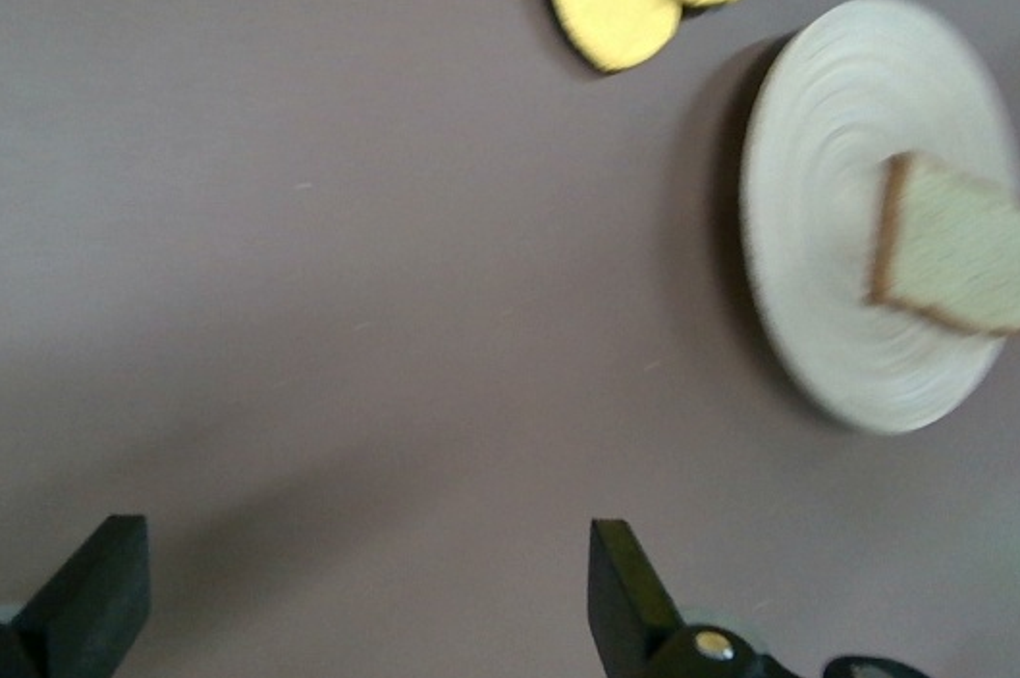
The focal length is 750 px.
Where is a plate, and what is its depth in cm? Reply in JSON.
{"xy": [818, 305], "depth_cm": 50.8}
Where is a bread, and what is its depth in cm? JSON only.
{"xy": [953, 251], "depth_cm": 55.1}
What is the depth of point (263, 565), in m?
0.350
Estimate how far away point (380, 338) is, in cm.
38.1
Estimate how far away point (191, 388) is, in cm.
34.0
